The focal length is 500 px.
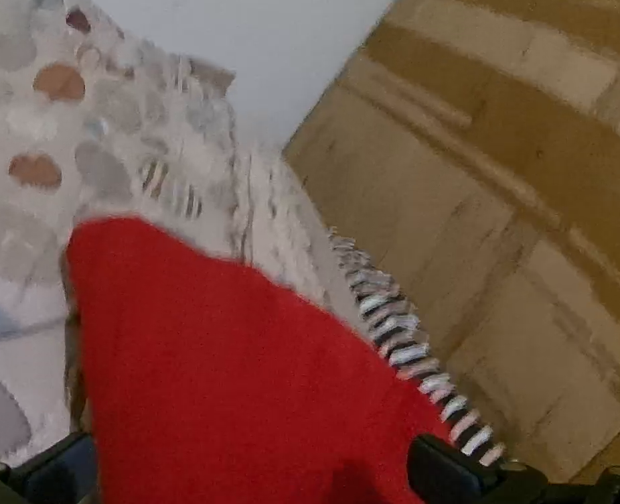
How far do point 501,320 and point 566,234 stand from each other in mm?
209

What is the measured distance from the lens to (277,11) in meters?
1.41

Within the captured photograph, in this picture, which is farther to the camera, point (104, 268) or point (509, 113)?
point (509, 113)

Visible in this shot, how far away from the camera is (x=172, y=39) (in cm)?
133.7

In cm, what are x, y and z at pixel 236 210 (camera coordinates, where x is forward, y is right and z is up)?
(57.4, -8.5, 4.9)

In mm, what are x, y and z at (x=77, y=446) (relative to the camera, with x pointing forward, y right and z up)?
(113, -61, -50)

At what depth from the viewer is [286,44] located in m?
1.49

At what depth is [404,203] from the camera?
1188 mm

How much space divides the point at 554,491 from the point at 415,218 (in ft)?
3.57

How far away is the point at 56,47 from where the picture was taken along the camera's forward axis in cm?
48.3

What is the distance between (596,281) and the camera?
2.562 feet

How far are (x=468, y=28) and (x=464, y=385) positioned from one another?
939 mm

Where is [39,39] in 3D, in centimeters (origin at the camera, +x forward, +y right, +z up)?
(46.8, -29.4, 25.3)

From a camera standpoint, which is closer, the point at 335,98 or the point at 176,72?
the point at 176,72

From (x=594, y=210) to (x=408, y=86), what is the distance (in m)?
0.68

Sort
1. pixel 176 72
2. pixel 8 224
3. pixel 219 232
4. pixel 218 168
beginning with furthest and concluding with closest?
pixel 176 72
pixel 218 168
pixel 219 232
pixel 8 224

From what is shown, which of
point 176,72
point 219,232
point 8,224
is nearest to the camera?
point 8,224

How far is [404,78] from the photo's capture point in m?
1.34

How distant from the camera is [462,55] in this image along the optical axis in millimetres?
1214

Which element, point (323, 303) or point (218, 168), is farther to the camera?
point (218, 168)

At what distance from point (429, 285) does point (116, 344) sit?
0.88 metres

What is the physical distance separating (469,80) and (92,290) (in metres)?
1.15

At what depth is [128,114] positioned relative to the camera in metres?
0.53
